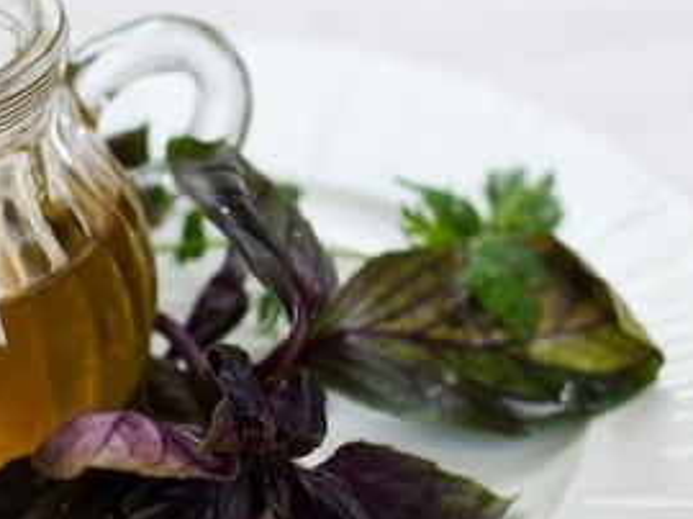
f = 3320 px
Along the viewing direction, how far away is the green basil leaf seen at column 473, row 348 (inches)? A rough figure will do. Roughly 24 in.
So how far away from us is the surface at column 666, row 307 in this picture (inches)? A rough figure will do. Roughly 26 in.
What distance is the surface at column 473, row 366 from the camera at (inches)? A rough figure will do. Roughly 24 in.
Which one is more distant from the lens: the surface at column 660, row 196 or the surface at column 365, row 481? The surface at column 660, row 196.
